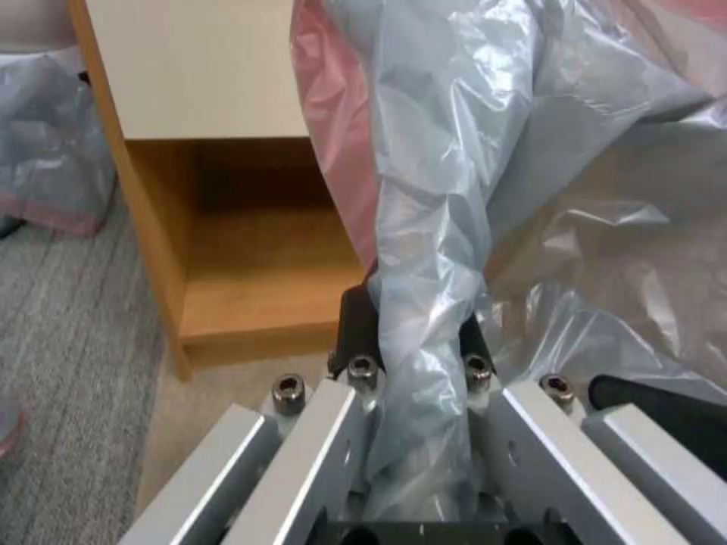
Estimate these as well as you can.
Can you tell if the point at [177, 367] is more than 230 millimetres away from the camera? yes
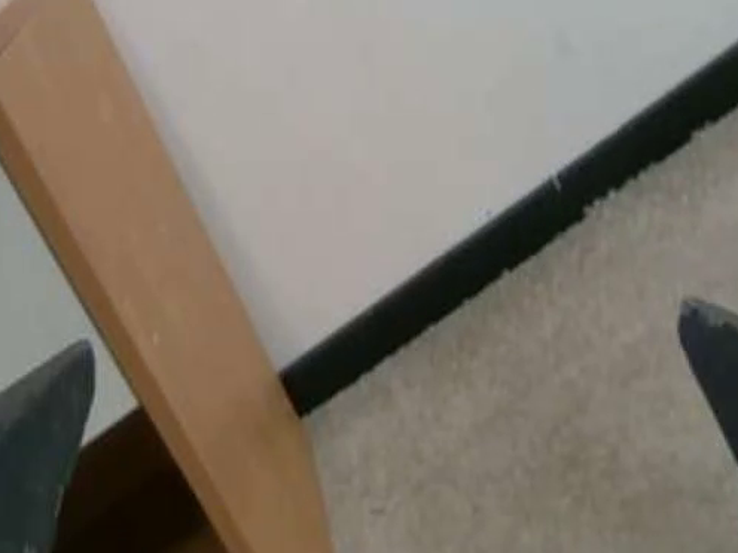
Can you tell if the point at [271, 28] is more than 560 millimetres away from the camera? yes
